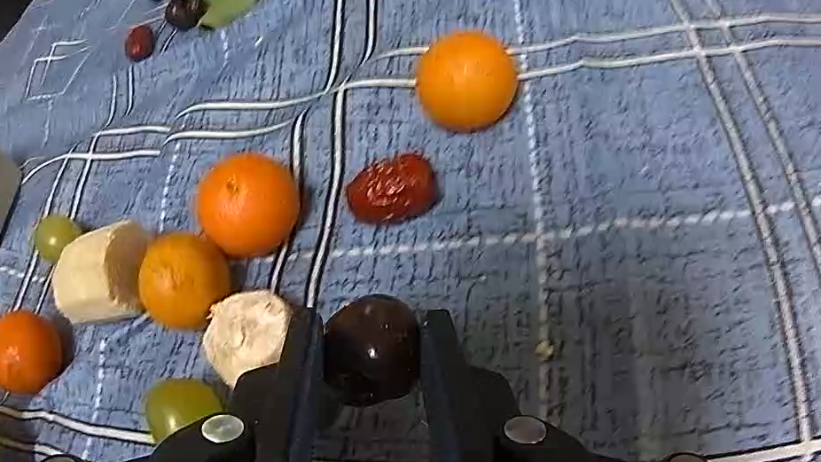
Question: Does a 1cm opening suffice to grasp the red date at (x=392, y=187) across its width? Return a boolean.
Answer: False

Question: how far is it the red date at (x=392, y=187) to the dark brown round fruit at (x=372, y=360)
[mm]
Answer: 66mm.

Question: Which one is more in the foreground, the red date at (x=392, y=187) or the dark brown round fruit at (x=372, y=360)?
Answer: The dark brown round fruit.

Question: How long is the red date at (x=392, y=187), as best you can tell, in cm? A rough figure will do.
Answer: 3cm.

